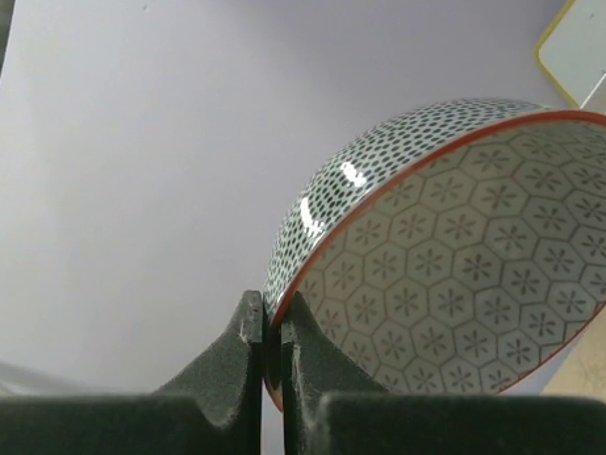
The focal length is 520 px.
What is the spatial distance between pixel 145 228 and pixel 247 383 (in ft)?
2.467

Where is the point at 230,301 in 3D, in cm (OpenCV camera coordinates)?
(-11.1, 11.3, 77.9)

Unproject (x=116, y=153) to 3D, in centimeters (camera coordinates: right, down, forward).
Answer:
(-28.7, -11.4, 78.2)

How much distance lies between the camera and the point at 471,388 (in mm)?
178

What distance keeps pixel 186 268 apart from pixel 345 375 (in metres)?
0.730

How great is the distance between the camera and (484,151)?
16.7 cm

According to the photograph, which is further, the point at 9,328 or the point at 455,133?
the point at 9,328

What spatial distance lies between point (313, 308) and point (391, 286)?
0.034 meters

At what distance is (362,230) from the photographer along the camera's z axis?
0.566 feet

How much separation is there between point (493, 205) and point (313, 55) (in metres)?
0.540

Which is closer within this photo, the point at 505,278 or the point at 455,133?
the point at 455,133

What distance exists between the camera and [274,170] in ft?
2.356

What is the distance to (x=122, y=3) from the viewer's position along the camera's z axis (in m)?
0.728

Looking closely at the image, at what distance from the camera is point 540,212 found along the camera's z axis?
0.177 metres

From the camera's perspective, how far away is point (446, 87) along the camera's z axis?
0.637 metres

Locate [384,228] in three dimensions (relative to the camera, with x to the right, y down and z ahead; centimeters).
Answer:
(2.7, 0.0, 17.7)

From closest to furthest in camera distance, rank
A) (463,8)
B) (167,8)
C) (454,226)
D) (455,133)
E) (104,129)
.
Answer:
1. (455,133)
2. (454,226)
3. (463,8)
4. (167,8)
5. (104,129)

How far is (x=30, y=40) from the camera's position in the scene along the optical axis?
0.783 meters

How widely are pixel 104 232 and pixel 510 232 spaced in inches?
29.44

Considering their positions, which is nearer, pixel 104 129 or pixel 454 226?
pixel 454 226

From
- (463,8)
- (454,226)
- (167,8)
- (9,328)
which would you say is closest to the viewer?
(454,226)

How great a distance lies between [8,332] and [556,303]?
99.7 cm

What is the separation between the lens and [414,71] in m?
0.642
